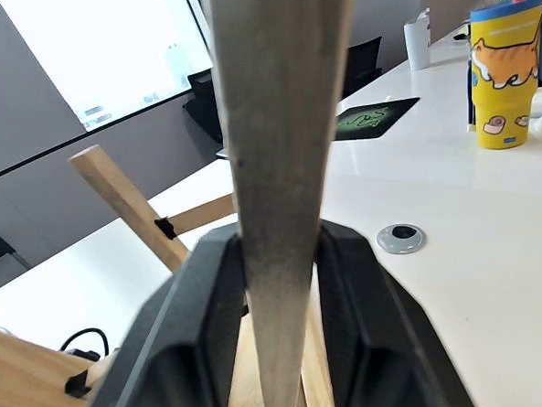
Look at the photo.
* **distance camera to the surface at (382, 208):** 429 mm.
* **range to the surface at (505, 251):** 289 mm.
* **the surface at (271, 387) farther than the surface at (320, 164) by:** 65 mm.
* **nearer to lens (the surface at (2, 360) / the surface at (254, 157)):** The surface at (254, 157).
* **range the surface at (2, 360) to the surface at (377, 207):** 433 mm.
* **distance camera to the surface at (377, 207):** 436 mm.
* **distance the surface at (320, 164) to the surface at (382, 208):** 396 mm.
